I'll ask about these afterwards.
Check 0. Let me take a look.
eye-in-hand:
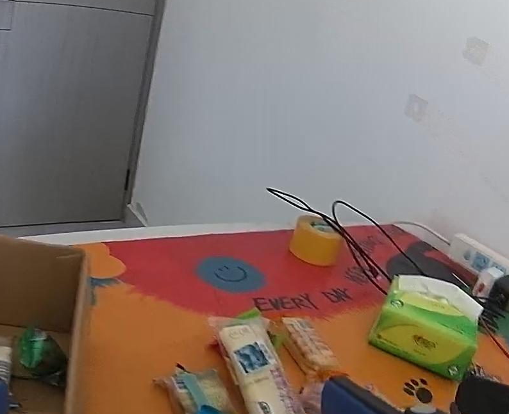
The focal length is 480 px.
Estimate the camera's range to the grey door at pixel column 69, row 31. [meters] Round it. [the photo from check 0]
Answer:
approx. 1.8 metres
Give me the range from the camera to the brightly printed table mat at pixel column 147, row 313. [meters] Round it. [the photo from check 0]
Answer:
approx. 0.5 metres
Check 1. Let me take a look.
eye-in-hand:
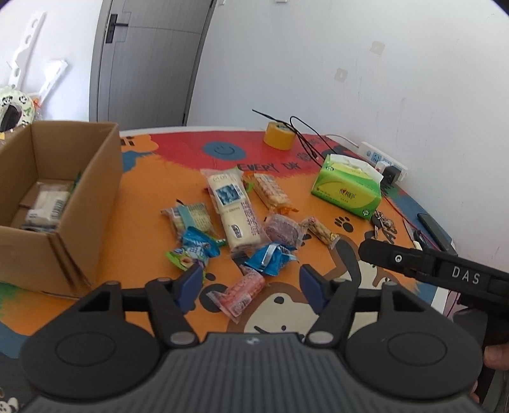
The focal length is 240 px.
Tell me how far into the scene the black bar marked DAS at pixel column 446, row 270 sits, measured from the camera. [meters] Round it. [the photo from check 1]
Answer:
approx. 0.1 metres
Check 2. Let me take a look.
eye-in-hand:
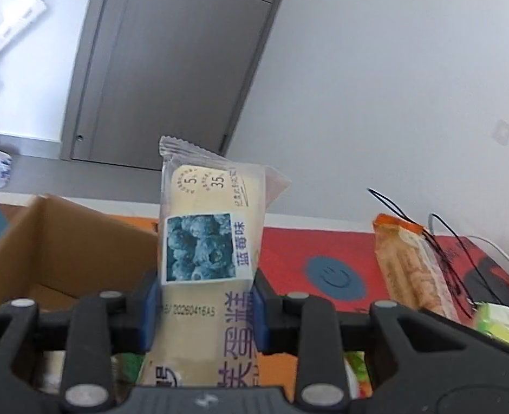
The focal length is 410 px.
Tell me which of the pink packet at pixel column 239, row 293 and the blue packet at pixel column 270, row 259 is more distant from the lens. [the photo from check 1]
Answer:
the blue packet
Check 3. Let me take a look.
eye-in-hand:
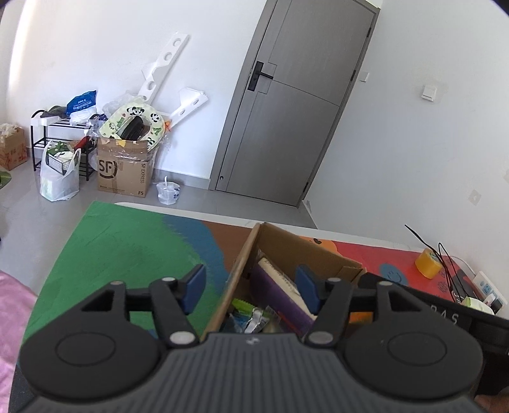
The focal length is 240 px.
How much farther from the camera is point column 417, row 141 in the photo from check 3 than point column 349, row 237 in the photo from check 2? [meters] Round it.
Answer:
0.3 metres
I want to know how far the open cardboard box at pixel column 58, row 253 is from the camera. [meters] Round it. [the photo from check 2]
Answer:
approx. 0.3 metres
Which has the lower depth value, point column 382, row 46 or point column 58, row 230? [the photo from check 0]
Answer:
point column 382, row 46
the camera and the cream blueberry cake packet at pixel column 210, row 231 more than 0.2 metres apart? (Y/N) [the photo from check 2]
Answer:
N
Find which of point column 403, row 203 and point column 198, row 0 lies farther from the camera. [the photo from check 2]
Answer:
point column 198, row 0
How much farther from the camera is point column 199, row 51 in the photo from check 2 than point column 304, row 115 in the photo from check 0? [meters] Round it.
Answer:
0.5 metres
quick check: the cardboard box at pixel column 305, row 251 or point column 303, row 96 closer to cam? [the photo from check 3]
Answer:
the cardboard box at pixel column 305, row 251
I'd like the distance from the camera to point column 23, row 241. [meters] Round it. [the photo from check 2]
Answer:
approx. 0.3 metres
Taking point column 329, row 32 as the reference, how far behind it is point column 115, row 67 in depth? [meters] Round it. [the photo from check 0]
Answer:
approx. 0.7 metres
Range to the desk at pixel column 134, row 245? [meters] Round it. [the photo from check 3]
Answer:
approx. 0.3 metres
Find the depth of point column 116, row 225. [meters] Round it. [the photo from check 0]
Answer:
approx. 2.3 metres
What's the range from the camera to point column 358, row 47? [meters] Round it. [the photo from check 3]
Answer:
approx. 1.4 metres
